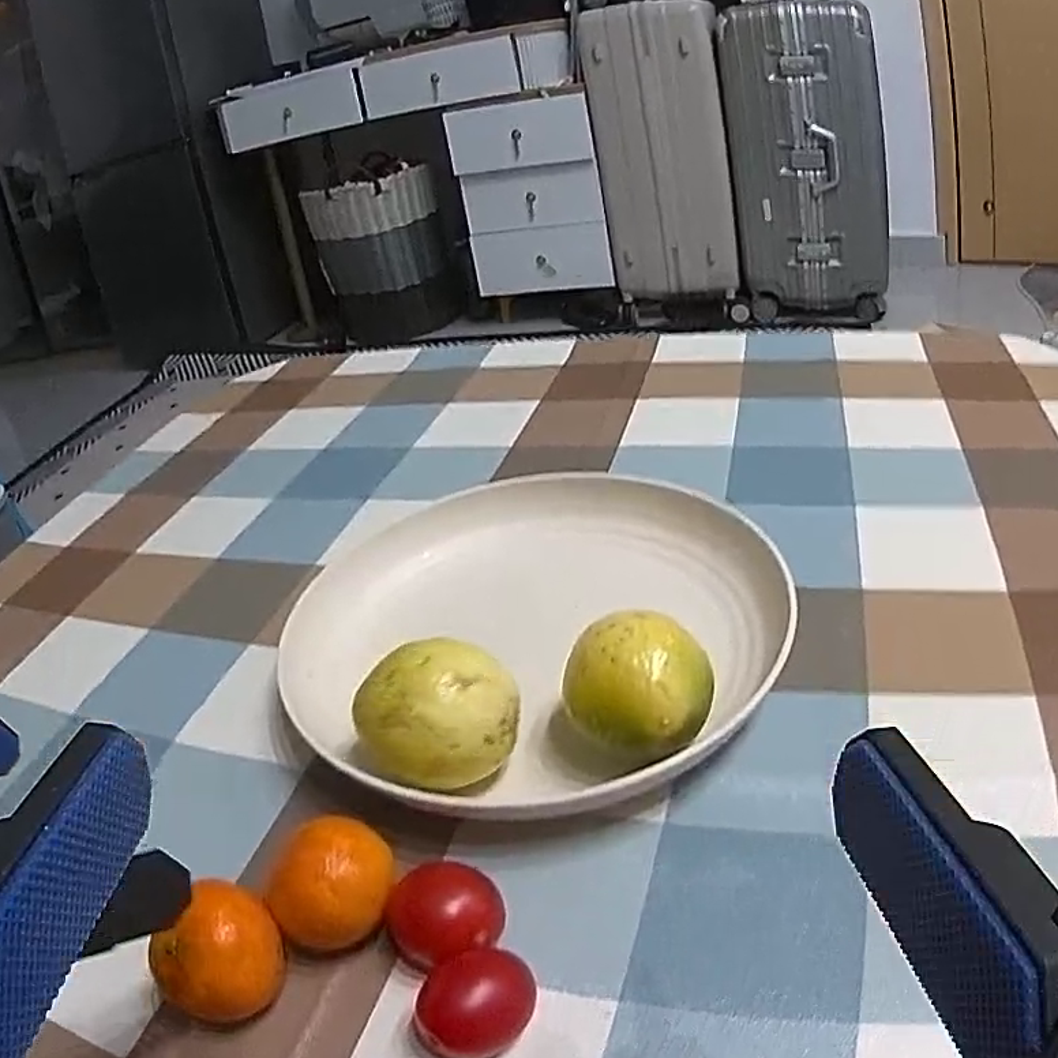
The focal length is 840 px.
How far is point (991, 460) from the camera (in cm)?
39.1
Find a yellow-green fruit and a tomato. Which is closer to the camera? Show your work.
Yellow-green fruit: at (434, 706), depth ≈ 25.2 cm
Tomato: at (479, 995), depth ≈ 18.0 cm
Comparison: 18.0 < 25.2
Answer: tomato
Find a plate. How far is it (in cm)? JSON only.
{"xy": [517, 566], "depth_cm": 37.6}
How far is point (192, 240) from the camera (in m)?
2.18
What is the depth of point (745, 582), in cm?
32.6
